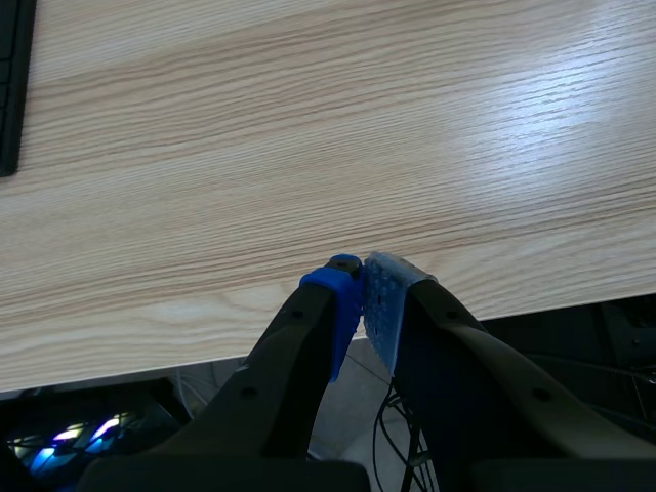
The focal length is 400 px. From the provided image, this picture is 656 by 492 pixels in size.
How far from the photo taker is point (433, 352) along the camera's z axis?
0.09 meters

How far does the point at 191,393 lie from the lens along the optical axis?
3.203 ft

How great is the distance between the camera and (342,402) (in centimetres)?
92.9

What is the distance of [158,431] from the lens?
0.89 meters

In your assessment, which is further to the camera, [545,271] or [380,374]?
[380,374]

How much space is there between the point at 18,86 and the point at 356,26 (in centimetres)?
22.9

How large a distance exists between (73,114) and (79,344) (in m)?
0.15

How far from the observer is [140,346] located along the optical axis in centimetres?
22.0

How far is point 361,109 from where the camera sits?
0.23 m

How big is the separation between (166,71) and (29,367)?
19.8cm

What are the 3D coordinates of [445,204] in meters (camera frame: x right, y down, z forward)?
(0.059, -0.026, 0.207)

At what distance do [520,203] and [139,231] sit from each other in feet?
0.69

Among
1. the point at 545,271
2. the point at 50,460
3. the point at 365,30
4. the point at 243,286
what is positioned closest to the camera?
the point at 545,271

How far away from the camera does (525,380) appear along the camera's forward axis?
6.7 cm

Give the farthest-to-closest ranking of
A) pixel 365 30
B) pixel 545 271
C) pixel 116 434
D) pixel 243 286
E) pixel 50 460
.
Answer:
pixel 116 434 > pixel 50 460 > pixel 365 30 > pixel 243 286 > pixel 545 271

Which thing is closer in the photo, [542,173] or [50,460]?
[542,173]

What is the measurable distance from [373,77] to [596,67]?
11.6 cm

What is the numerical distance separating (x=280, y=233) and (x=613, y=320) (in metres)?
0.34

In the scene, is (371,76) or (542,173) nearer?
(542,173)

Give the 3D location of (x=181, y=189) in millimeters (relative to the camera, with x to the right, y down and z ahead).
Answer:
(-88, -39, 237)

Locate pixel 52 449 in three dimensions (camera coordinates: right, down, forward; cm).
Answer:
(-49.6, 34.8, 71.1)

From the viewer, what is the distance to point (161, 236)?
23.3 cm

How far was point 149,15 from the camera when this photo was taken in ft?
0.89
